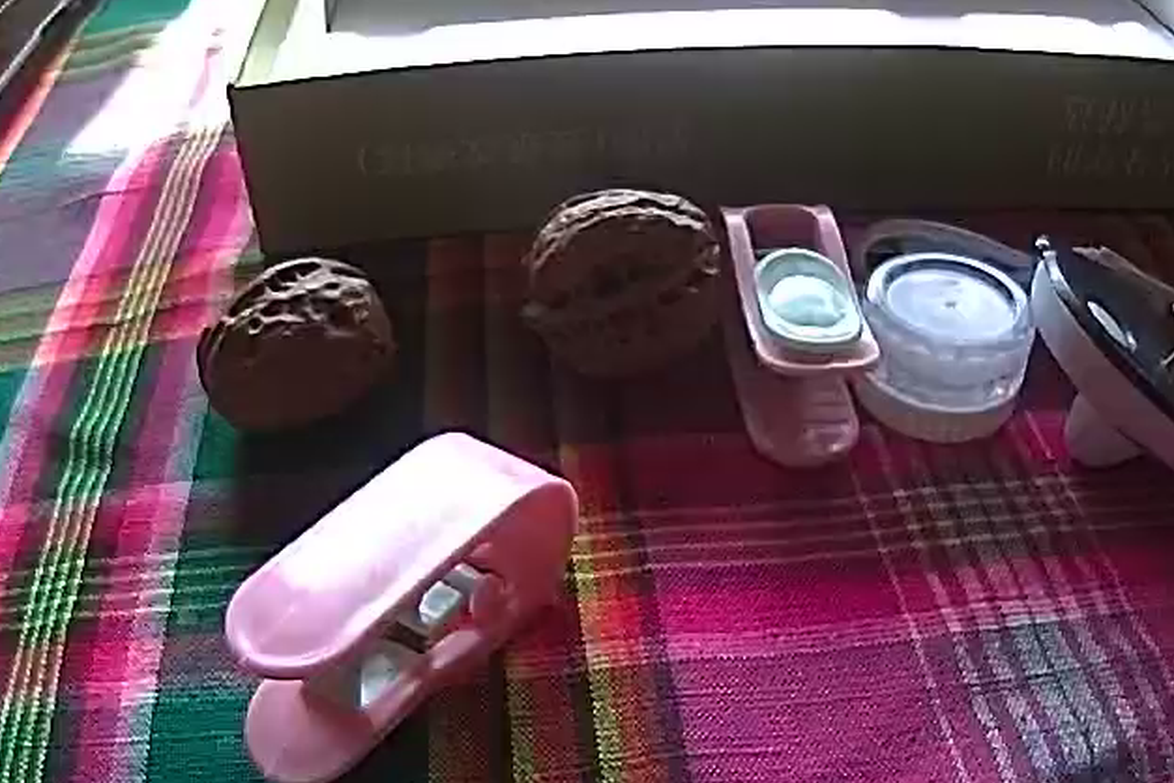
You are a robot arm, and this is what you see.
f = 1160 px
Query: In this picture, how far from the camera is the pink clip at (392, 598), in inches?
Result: 4.8in
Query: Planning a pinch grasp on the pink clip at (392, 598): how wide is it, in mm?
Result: 25mm
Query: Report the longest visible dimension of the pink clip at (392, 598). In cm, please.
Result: 4.6cm
